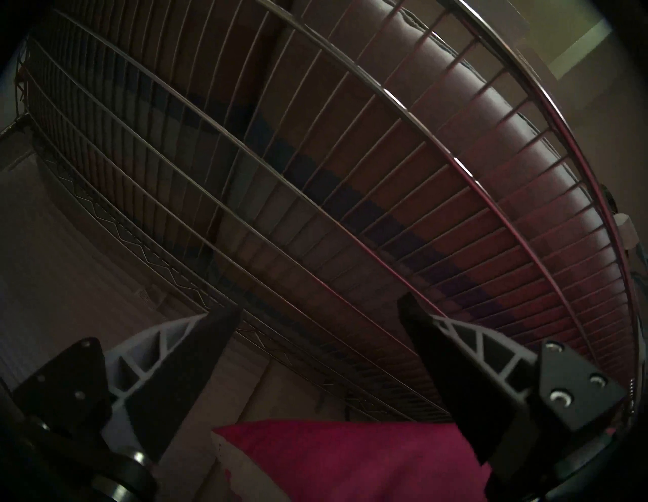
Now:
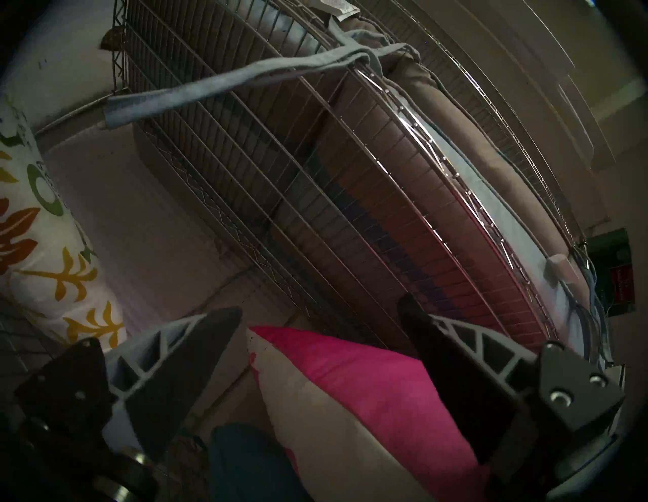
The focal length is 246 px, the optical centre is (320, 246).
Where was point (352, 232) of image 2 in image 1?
[341, 237]
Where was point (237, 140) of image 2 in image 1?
[138, 130]
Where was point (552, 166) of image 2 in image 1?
hidden
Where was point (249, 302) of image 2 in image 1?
hidden
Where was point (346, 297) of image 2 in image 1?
[341, 333]
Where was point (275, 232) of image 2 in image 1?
[220, 260]
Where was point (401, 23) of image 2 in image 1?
out of view
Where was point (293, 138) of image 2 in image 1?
[219, 96]
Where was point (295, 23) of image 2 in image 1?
out of view
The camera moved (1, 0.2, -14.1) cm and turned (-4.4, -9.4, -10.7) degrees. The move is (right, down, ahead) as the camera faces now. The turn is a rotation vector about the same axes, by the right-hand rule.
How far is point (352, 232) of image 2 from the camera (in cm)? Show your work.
Same point in image 1: (341, 237)
Lens distortion: small
Without the rotation = (341, 237) rotated by (4.4, 9.4, 10.7) degrees = (386, 226)
Disparity in x = 386 - 352 = 34 px
Pixels from centre = 386 - 320 = 66 px
Depth = (focal length × move right - pixels from centre × move ahead) / disparity = (246 × 1 - 66 × (-14.1)) / 34 = (246 - (-930.6)) / 34 = 1176.6 / 34 = 34.6 cm
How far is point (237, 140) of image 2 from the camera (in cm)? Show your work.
Same point in image 1: (138, 130)
Lens distortion: too large to triangulate
Estimated depth ≈ 37.9 cm
